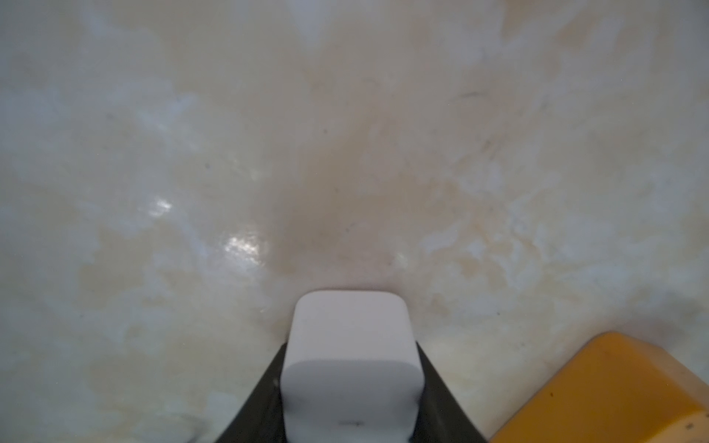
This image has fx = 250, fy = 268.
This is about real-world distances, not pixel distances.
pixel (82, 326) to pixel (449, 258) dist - 5.0 inches
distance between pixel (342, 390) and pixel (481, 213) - 2.5 inches
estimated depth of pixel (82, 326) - 3.3 inches
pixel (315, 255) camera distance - 3.2 inches
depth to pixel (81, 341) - 3.4 inches
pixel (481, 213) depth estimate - 3.1 inches
